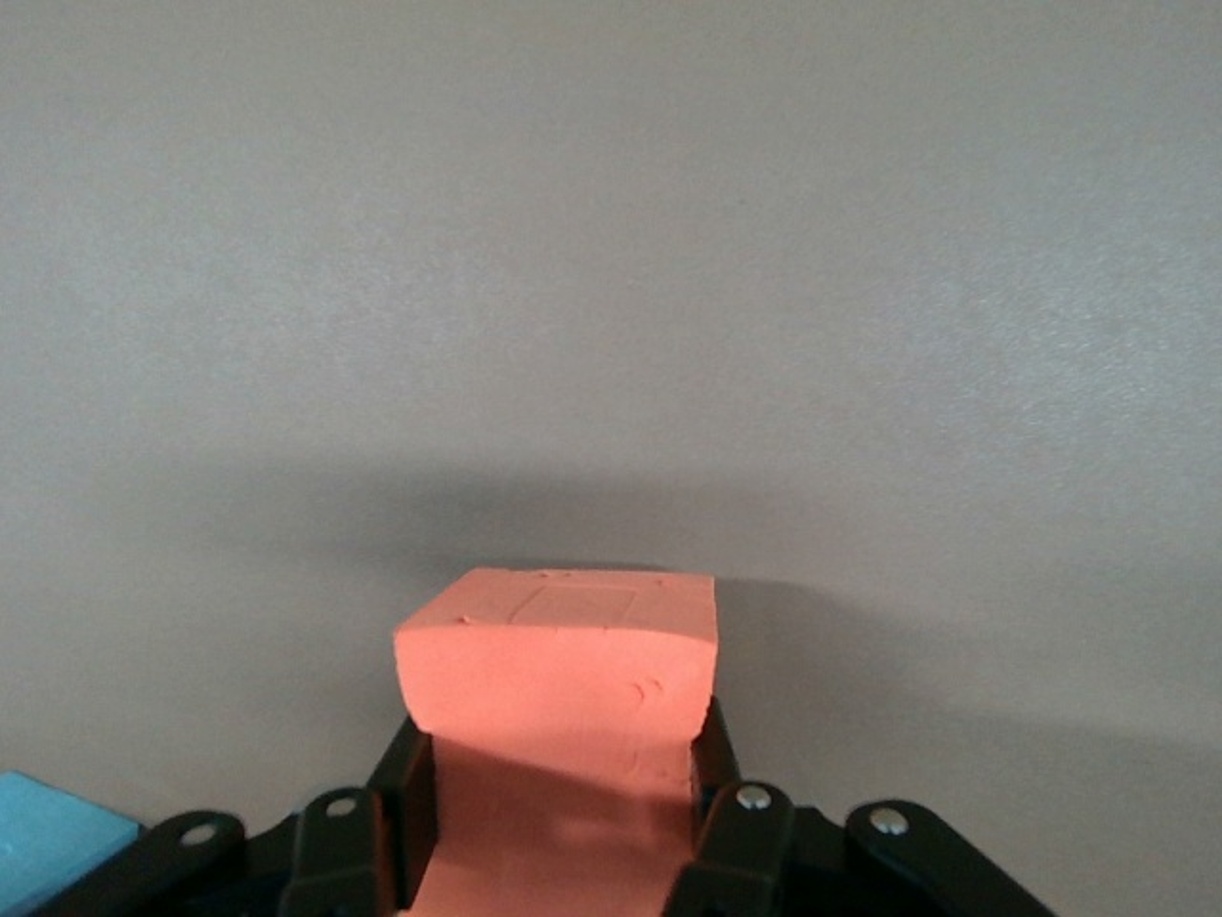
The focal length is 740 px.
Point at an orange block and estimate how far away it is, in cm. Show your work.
Pixel: (558, 686)
Edge pixels: (436, 743), (690, 743)
Size in the image = 690 − 436 = 254 px
Real size ≈ 4.7 cm
Depth = focal length × real size ÷ size in the image = 740 × 4.7 ÷ 254 = 13.7 cm
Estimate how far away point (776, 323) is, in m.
0.213
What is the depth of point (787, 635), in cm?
21.5
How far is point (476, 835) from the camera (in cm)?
13.7
